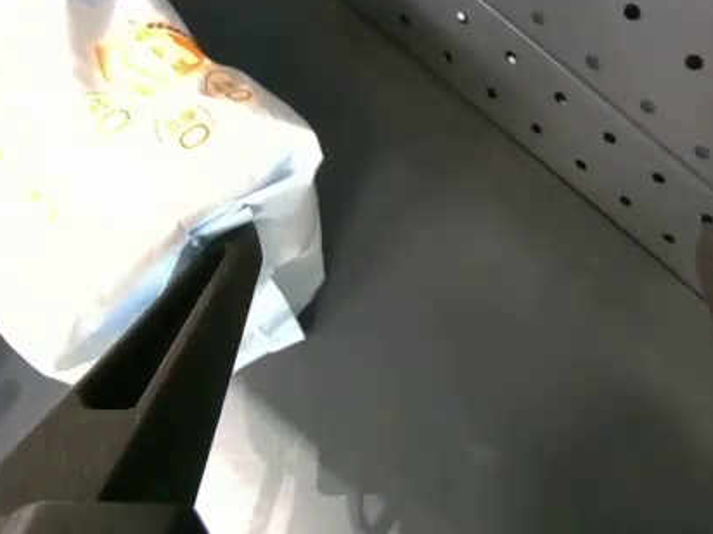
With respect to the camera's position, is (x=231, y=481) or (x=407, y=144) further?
(x=407, y=144)

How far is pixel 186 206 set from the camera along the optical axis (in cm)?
11.4

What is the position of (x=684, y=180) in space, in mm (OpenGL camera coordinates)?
(127, 34, -209)

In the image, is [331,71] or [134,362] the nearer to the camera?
[134,362]

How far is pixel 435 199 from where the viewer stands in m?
0.245

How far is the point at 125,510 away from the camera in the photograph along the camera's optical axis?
7.0 cm

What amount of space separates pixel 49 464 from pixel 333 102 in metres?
0.201

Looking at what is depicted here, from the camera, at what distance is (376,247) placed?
233mm

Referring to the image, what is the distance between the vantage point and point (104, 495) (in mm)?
74

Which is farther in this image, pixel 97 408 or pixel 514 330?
pixel 514 330

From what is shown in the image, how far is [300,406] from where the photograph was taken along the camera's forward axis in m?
0.209

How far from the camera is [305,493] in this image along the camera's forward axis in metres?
0.201

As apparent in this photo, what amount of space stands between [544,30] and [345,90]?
0.290 ft

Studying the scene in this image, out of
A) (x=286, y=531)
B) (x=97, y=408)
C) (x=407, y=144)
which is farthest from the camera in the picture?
(x=407, y=144)

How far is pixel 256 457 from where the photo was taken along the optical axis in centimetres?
20.3

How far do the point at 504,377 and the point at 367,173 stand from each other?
102 millimetres

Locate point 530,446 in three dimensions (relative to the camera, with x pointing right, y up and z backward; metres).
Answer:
(0.068, -0.071, -0.218)

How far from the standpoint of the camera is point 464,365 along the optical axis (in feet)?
0.737

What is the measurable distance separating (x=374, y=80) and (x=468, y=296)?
4.16 inches

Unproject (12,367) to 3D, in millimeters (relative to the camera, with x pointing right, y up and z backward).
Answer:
(-110, -32, -200)

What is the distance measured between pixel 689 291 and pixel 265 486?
0.203 metres

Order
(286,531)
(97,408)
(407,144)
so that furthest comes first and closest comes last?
1. (407,144)
2. (286,531)
3. (97,408)

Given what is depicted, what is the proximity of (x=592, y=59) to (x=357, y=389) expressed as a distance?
0.151 m
